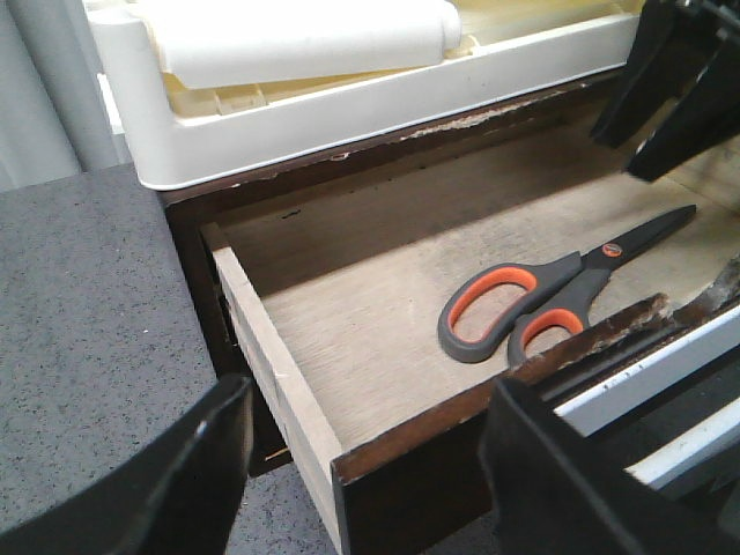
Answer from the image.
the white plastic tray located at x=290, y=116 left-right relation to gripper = left
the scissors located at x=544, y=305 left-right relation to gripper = right
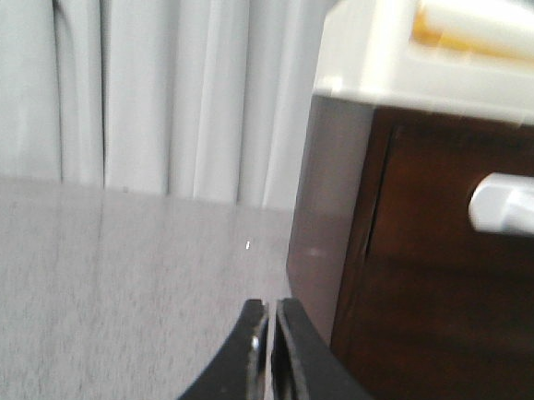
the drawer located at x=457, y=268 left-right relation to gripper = right
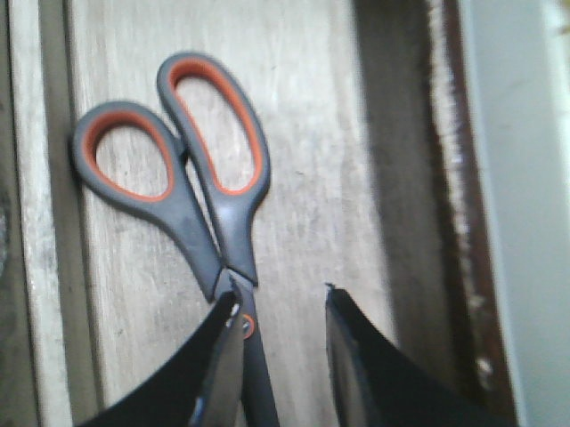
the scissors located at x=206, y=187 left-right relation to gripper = left
